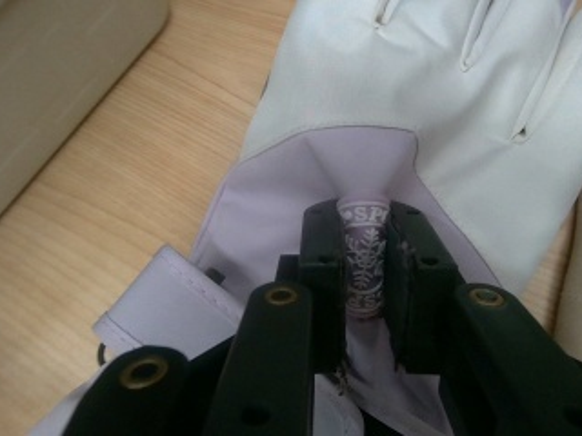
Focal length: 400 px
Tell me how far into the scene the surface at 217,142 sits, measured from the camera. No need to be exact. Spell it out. two hundred eleven millimetres
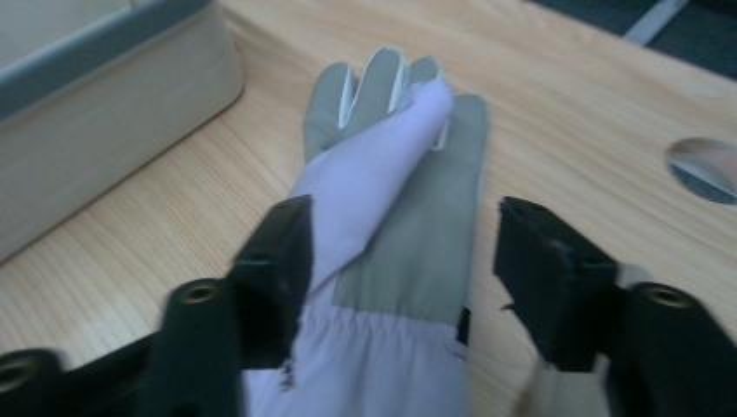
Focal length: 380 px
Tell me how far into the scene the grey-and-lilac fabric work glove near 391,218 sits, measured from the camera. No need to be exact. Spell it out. one hundred eighty-seven millimetres
